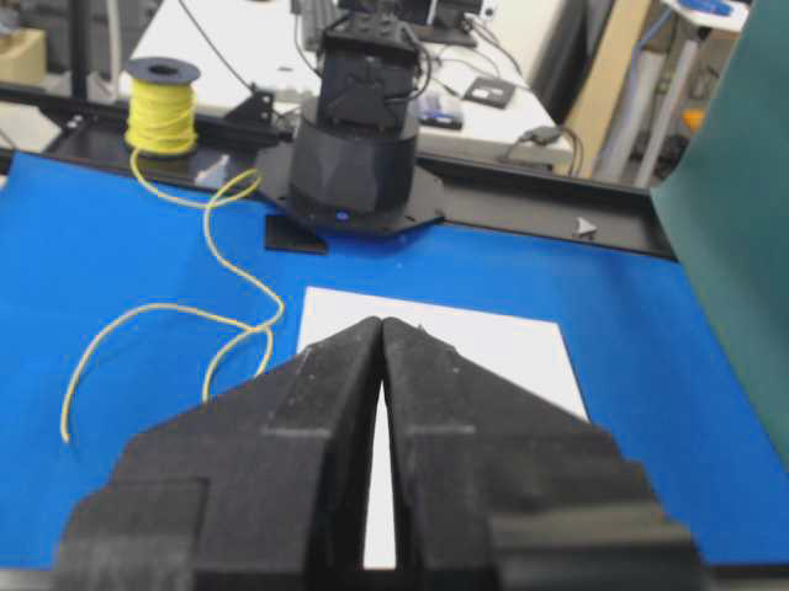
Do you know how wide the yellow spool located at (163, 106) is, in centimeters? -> Close to 6.5cm.
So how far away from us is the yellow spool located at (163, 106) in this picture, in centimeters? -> Roughly 80.4cm.
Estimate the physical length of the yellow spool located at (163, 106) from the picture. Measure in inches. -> Estimated 4.2in.
